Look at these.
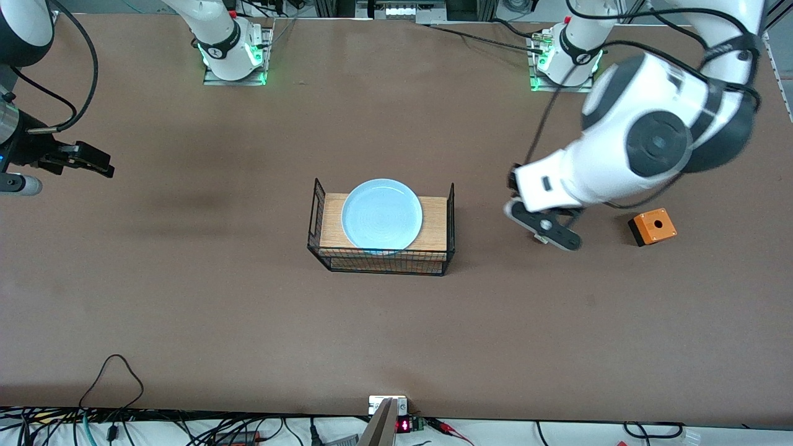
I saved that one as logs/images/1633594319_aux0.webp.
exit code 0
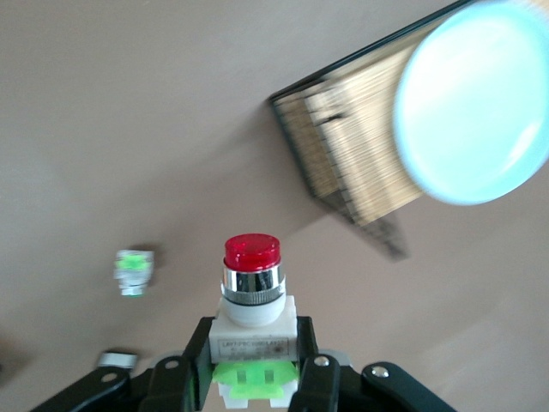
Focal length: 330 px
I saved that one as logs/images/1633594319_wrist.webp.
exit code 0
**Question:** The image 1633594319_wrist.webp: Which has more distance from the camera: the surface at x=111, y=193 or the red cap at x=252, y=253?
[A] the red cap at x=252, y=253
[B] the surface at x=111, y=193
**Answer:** B

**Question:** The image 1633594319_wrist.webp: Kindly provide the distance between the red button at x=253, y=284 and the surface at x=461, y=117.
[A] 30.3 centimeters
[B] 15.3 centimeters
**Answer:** A

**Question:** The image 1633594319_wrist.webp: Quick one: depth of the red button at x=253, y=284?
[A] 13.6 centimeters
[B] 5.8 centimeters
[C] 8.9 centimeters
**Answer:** A

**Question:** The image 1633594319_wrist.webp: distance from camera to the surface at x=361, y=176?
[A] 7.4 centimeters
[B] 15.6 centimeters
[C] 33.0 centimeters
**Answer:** C

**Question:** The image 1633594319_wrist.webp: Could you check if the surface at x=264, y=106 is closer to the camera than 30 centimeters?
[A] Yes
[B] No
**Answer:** B

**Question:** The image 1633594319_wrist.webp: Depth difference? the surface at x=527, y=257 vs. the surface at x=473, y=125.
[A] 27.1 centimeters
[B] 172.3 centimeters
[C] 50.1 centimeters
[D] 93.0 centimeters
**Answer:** A

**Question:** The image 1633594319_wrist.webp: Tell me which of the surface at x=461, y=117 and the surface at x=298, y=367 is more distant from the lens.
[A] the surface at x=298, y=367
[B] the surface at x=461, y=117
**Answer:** B

